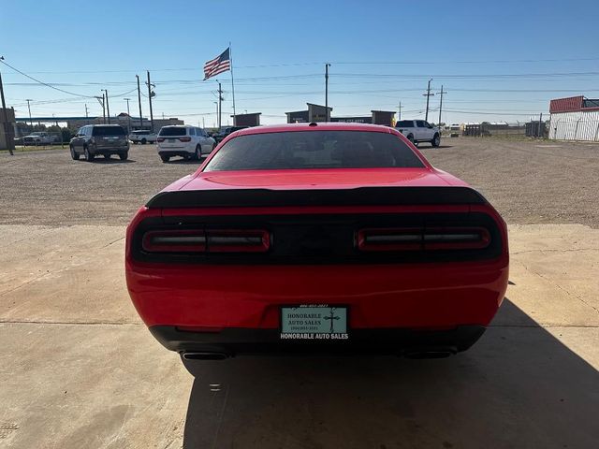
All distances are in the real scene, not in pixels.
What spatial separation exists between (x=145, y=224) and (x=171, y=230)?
0.14m

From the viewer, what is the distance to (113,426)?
7.85 ft

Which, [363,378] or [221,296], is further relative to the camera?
[363,378]

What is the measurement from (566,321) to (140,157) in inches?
999

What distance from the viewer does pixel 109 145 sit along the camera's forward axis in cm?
2261

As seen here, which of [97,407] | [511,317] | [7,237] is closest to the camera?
[97,407]

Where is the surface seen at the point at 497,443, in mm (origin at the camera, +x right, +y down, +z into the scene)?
(979, 1086, 2211)

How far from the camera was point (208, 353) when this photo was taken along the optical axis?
89.0 inches

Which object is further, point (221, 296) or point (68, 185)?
point (68, 185)

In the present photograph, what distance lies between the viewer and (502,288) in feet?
7.04

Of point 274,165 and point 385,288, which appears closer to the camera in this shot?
point 385,288

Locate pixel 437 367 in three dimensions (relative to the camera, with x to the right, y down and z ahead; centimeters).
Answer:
(91, 94, 295)

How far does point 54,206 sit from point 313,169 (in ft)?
26.5

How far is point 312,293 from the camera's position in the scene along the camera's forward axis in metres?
2.05

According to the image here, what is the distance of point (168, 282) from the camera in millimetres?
2115

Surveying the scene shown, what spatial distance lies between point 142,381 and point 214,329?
985mm

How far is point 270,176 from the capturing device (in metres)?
2.63

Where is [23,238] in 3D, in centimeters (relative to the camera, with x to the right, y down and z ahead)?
(-392, 21, 636)

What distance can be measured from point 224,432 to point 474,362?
170 cm

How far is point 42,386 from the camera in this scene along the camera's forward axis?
2766 mm

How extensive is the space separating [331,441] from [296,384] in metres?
0.54

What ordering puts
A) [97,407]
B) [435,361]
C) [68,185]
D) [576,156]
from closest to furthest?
1. [97,407]
2. [435,361]
3. [68,185]
4. [576,156]

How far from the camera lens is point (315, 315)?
2.10m
